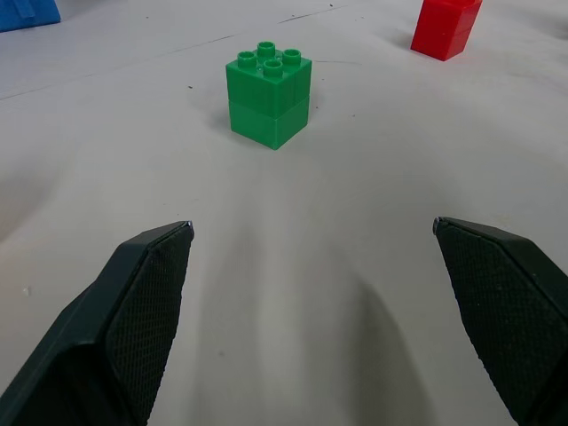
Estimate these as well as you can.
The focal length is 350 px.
If you stretched a string from the green cube at pixel (269, 97) straight to the spot at (247, 296), how long would it be?
=> 9.3 cm.
So how far away from us is the spot at (264, 45) in this picture?
=> 17.5 cm.
How far is the green cube at pixel (269, 97) from where the picture was taken?
=> 16.3 cm.
Figure out whether the spot at (321, 216) or the spot at (150, 391) is nearer the camera.
=> The spot at (150, 391).
Depth estimate for the spot at (247, 296), please.
=> 12.3 cm.
i need the depth for the spot at (7, 226)
=> 14.7 cm.
Work out how far the spot at (209, 268) is from the camera's viewpoint.
=> 13.1 cm.
